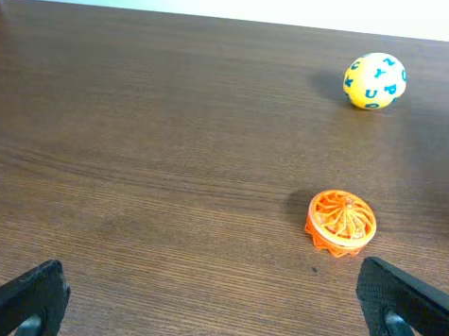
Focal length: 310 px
(1) What's the grasp width for the orange disc toy? [centimetres]
Solution: 5.2 cm, roughly.
(2) What's the depth to the yellow ball? [centimetres]
Solution: About 33.6 cm.
(3) I'd like the distance from the camera to the orange disc toy. [centimetres]
Solution: I'd say 23.6 cm.
